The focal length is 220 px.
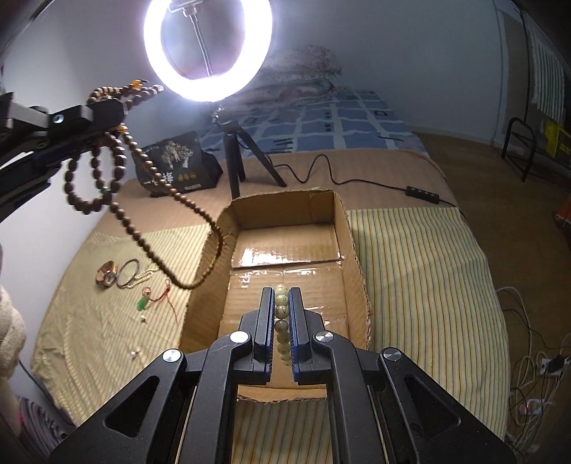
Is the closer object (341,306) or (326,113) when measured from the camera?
(341,306)

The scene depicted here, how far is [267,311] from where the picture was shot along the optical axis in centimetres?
9.3

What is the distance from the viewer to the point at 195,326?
211 millimetres

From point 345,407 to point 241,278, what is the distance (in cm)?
26.5

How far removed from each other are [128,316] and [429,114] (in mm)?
1929

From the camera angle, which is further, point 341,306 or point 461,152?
point 461,152

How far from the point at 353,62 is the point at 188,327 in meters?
1.625

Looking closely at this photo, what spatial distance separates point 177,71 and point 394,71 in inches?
57.90

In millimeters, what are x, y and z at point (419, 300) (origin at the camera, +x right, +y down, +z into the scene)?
(171, 78, 224)

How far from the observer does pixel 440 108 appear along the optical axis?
109.5cm

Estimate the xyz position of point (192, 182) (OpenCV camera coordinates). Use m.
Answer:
(-0.216, -0.134, 0.494)

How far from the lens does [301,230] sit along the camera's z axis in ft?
1.113

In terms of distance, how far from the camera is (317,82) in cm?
86.3

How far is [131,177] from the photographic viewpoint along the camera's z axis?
2.246ft

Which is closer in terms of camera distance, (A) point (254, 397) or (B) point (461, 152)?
(A) point (254, 397)

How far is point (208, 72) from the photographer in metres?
0.263

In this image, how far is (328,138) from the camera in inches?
24.27

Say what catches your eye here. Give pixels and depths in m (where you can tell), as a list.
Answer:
- striped cloth [421, 286]: 0.235 m
- pale bead bracelet [281, 311]
- cardboard box [352, 273]: 0.230 m
